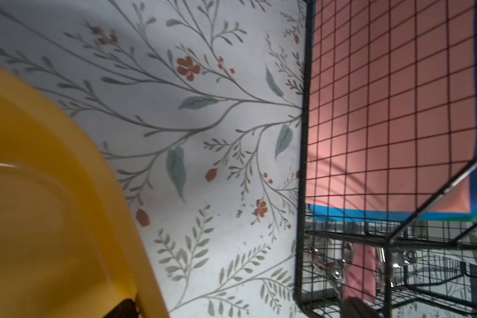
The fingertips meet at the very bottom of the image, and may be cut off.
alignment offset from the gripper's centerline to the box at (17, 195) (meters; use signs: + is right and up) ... [-0.101, 0.042]
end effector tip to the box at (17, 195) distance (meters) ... 0.111
